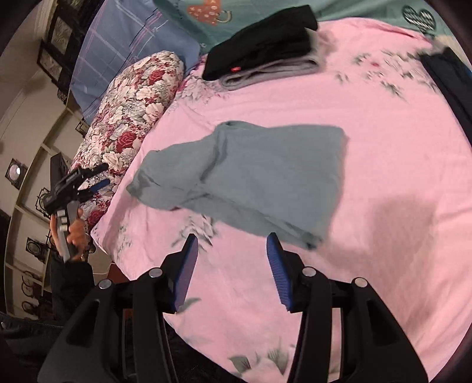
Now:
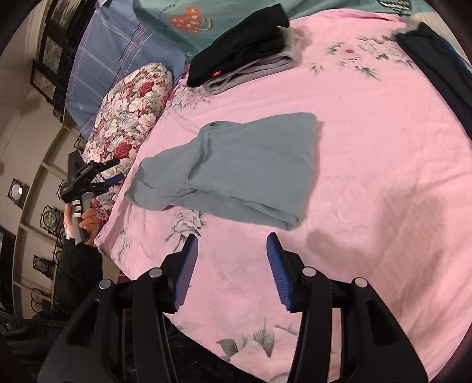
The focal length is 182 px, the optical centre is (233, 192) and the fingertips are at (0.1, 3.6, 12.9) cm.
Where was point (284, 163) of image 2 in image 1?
[308, 177]
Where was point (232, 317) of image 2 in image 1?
[245, 334]
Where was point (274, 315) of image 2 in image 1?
[289, 335]
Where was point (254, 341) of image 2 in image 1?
[268, 359]
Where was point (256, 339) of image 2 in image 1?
[270, 357]
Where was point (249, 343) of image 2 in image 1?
[262, 361]
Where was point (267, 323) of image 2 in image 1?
[282, 343]
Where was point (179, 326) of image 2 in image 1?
[186, 339]
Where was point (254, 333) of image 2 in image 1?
[268, 352]
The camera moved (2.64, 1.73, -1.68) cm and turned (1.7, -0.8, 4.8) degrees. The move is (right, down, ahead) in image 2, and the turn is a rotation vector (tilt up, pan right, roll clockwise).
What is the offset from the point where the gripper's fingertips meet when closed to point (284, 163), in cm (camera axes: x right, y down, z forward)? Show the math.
In image 1: (308, 177)
Lens distortion: too large to triangulate
Depth ≈ 21.9 cm
Right of the camera ≈ 6.3 cm
Down from the camera ≈ -3.7 cm
Offset = (right, down, depth) − fingertips = (6.3, -3.7, 21.9) − (0.1, 3.6, 12.9) = (6.2, -7.3, 9.0) cm
Between the fingers? no
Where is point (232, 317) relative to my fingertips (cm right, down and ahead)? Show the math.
In image 1: (245, 334)
Lens distortion: too large to triangulate
Depth ≈ 14.7 cm
Right of the camera ≈ -0.1 cm
Down from the camera ≈ 12.2 cm
Offset = (right, down, depth) − fingertips = (-0.1, 12.2, 14.7) − (0.1, 3.6, 12.9) = (-0.2, 8.6, 1.8) cm
Between the fingers? no
